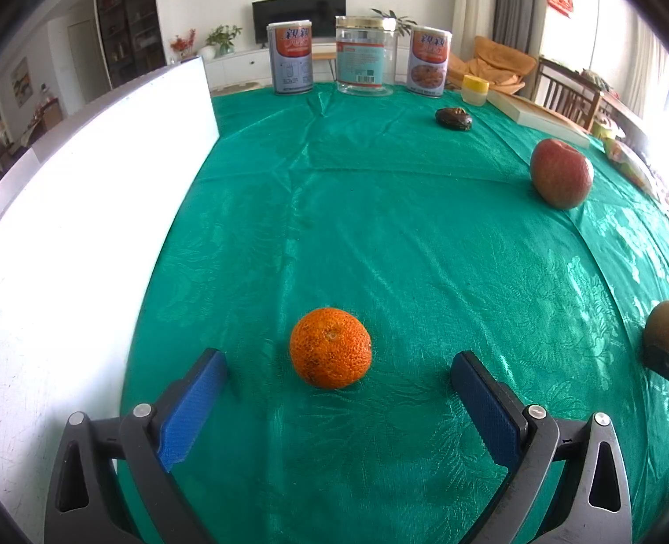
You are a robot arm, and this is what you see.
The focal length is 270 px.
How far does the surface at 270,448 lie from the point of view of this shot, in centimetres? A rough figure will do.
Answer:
9
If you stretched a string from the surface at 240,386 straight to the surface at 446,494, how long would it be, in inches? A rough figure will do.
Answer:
4
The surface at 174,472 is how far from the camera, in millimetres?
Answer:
78
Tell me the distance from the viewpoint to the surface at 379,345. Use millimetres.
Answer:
117
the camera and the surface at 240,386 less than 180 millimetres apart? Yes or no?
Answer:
Yes
